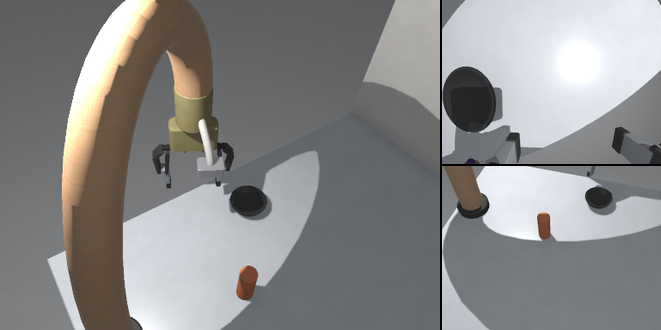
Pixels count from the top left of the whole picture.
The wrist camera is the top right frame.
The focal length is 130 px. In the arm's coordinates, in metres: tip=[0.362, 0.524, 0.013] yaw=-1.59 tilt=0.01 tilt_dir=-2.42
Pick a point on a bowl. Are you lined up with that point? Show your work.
Bowl: pixel (469, 99)
Going straight down, the gripper lands at: (562, 125)
Error right in the picture ~ -0.126 m
Error up in the picture ~ 0.034 m
Picture right, in the arm's axes = (cos(yaw), sin(yaw)) = (cos(-1.59), sin(-1.59)) = (-0.019, -1.000)
Picture up, in the arm's axes = (-sin(yaw), cos(yaw)) = (1.000, -0.019)
Move = error right * picture right + error up * picture up = -0.126 * (-0.019, -1.000) + 0.034 * (1.000, -0.019) = (0.036, 0.125) m
Target = tip + move = (0.362, 0.524) + (0.036, 0.125) = (0.398, 0.649) m
Distance to move = sqrt(0.036**2 + 0.125**2) = 0.130 m
Lined up (within 0.02 m)? 0.130 >= 0.02, so no
